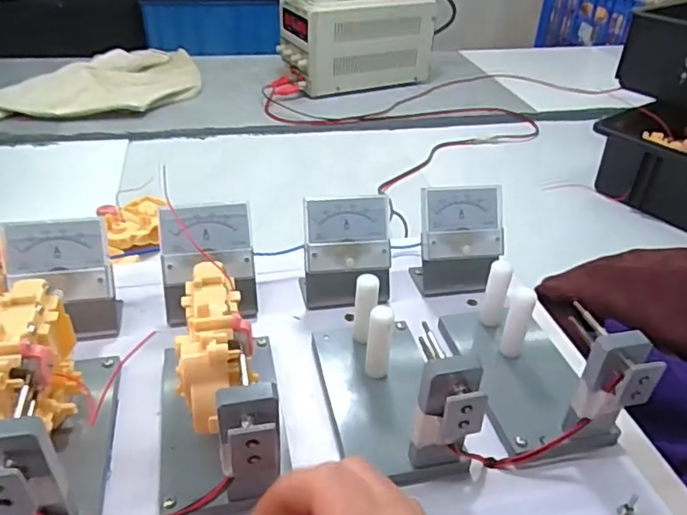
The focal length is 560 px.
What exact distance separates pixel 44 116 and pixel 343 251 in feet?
2.199

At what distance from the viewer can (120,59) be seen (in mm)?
1009

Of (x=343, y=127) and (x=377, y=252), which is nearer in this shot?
(x=377, y=252)

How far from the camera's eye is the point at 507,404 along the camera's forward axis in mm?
361

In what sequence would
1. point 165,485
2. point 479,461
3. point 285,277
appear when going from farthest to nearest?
point 285,277 > point 479,461 > point 165,485

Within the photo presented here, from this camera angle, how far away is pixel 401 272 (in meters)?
0.470

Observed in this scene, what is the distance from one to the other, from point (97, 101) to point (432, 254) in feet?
2.443

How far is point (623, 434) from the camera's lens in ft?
1.129

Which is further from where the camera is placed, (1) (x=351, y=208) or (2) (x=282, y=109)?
(2) (x=282, y=109)

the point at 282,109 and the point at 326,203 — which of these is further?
the point at 282,109

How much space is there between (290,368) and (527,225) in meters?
0.427

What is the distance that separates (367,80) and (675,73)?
0.489 m

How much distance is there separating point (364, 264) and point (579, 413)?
0.175m

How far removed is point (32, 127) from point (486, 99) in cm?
76.0

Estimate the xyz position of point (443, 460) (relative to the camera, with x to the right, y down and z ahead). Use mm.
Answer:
(56, 113, 311)

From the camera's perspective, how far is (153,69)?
1.042 metres

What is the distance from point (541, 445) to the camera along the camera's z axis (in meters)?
0.322

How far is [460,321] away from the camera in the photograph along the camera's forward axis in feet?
1.356

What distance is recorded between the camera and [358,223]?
16.48 inches

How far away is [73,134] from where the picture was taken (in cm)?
83.5

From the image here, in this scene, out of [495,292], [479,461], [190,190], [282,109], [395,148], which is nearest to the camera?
[479,461]

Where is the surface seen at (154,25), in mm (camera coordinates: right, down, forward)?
(-638, -784, 1894)

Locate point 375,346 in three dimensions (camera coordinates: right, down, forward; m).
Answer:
(0.020, 0.054, 0.346)
